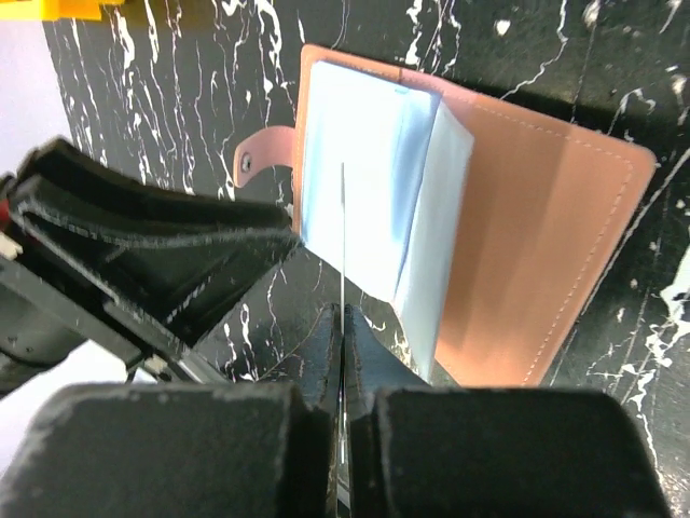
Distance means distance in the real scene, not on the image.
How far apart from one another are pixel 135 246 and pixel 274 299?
13.0cm

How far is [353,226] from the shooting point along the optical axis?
0.204 m

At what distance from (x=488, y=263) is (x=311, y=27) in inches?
5.33

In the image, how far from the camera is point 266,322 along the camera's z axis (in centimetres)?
31.5

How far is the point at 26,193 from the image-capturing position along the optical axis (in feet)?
0.497

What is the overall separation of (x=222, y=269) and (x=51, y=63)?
482mm

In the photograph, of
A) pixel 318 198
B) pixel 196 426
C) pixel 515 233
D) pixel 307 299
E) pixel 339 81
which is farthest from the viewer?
pixel 307 299

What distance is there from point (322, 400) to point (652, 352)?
0.400ft

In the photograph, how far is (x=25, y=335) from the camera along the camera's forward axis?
0.183m

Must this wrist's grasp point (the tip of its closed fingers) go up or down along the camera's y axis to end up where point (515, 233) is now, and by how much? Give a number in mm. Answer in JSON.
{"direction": "up", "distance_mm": 30}

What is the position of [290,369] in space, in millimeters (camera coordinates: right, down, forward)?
(-12, 23, 90)

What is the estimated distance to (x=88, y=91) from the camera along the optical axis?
1.430 feet

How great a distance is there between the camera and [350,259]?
21.4 cm

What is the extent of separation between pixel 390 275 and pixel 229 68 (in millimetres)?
161

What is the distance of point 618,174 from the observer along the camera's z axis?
126 millimetres

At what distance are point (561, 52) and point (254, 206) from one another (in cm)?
16.8

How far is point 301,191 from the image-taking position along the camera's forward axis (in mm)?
228

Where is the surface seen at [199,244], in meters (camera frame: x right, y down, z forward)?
(-0.069, -0.009, 0.195)

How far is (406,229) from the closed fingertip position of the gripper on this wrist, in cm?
5.5

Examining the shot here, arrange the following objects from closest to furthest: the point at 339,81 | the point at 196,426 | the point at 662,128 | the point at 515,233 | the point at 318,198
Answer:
the point at 196,426
the point at 662,128
the point at 515,233
the point at 339,81
the point at 318,198

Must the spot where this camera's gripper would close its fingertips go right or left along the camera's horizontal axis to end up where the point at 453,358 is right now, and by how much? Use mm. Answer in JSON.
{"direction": "right", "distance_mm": 50}

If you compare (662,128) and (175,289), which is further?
(175,289)

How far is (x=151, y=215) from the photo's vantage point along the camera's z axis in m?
0.221

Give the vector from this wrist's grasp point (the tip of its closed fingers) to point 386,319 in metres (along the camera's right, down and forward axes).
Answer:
(0.021, 0.010, 0.071)

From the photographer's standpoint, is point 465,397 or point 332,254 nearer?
point 465,397

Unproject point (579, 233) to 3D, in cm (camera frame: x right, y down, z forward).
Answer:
(7.6, -1.0, 13.9)

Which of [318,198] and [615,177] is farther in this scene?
[318,198]
